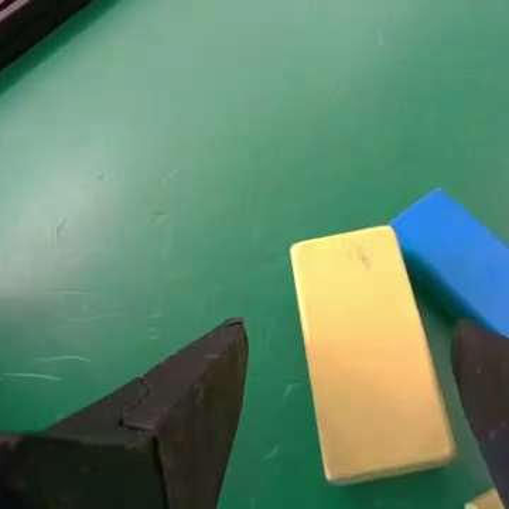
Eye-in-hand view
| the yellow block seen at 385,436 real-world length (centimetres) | 6 |
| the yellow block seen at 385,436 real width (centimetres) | 3 |
